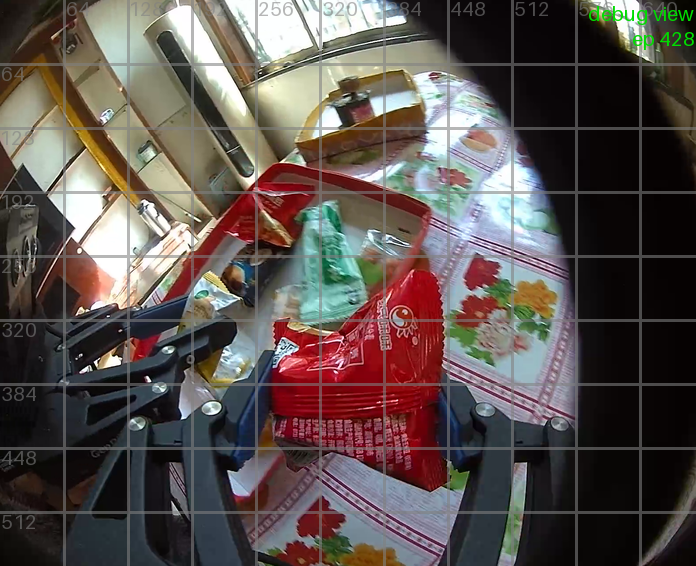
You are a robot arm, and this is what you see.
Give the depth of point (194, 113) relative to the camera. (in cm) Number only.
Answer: 143.1
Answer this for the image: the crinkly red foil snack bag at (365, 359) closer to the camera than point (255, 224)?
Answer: Yes.
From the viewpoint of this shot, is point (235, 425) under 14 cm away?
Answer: Yes.
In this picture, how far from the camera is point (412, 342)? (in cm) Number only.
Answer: 8.5
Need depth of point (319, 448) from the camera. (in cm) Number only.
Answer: 7.8
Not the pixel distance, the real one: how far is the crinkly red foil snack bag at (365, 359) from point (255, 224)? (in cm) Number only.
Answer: 21.0
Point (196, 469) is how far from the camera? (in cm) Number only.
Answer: 4.7
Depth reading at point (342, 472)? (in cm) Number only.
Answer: 16.5
